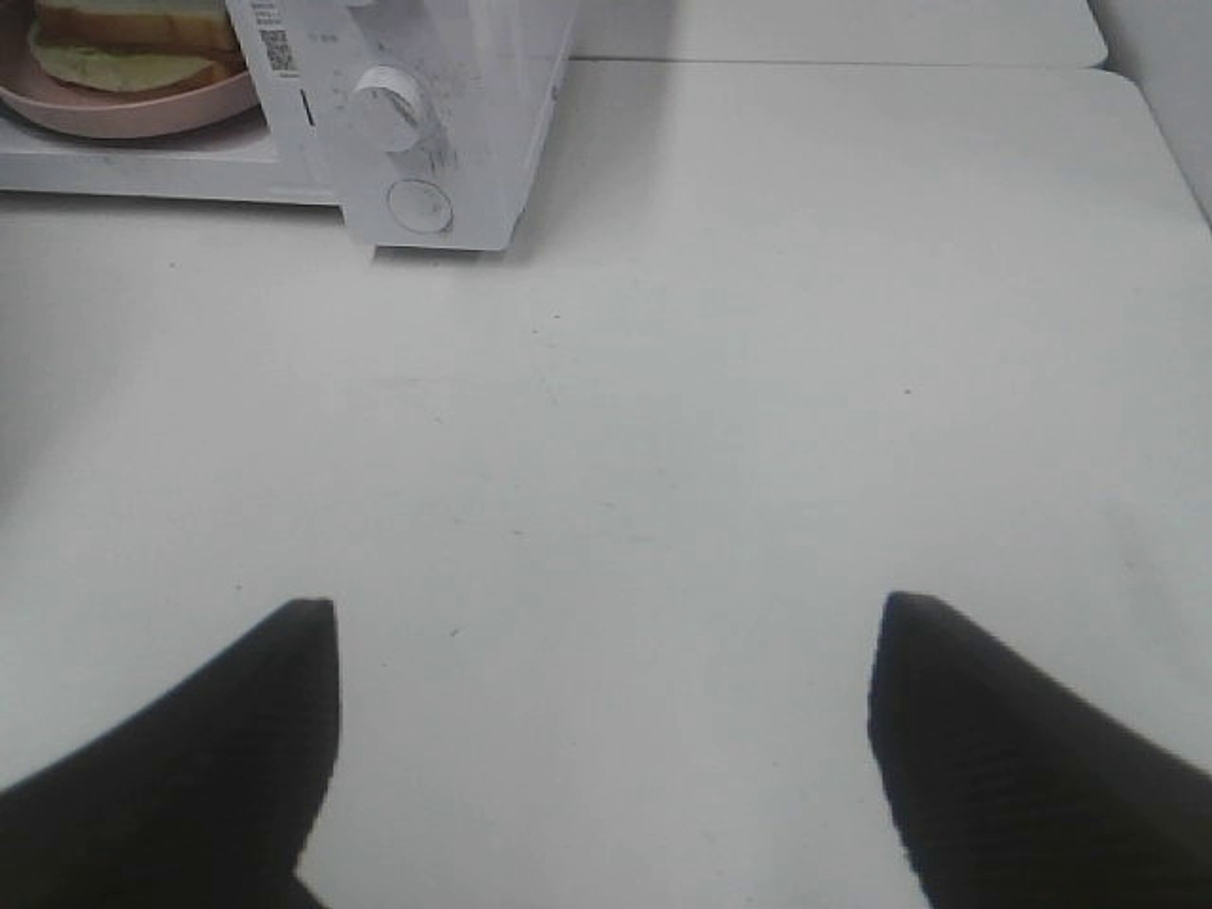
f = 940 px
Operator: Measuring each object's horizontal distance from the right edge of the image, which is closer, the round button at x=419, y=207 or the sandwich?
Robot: The round button
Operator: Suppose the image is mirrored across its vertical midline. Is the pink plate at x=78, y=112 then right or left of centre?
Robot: Right
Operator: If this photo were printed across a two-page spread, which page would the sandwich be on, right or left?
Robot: Left
